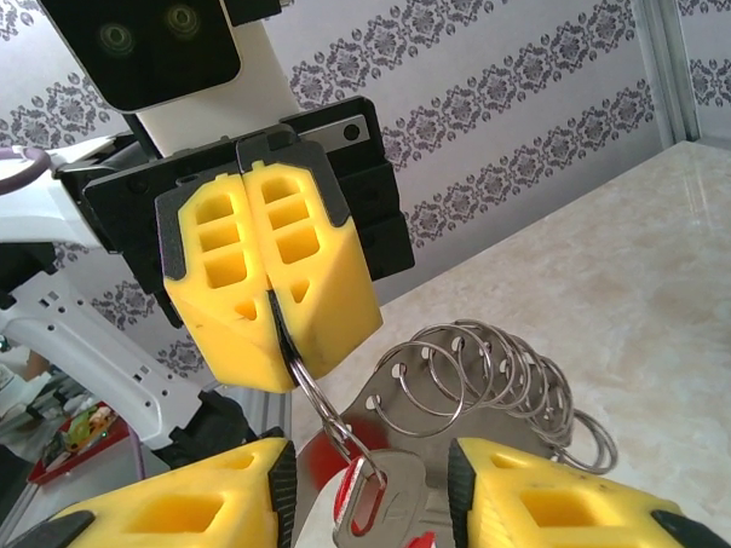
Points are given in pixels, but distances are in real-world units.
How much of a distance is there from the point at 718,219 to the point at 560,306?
208 mm

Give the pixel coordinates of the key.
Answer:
[390,513]

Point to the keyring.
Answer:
[306,391]

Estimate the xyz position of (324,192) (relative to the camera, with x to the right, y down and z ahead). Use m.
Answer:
(-0.011, -0.022, 0.130)

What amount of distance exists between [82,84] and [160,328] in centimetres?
38.1

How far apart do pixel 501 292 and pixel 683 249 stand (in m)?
0.216

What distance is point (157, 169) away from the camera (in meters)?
0.154

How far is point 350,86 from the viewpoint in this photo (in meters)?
0.678

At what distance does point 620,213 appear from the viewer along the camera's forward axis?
0.656 metres

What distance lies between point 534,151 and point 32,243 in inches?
26.73

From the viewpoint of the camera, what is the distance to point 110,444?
2.794ft

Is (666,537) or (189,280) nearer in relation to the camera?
(666,537)

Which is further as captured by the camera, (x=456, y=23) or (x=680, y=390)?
(x=456, y=23)

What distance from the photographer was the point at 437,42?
674 millimetres

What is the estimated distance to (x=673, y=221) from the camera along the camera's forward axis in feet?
1.923

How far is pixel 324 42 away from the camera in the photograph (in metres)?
0.655

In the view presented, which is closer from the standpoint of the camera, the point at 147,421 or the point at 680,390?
the point at 680,390

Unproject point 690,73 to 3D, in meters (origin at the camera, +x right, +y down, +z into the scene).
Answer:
(0.484, -0.299, 0.701)

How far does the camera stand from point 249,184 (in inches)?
5.40
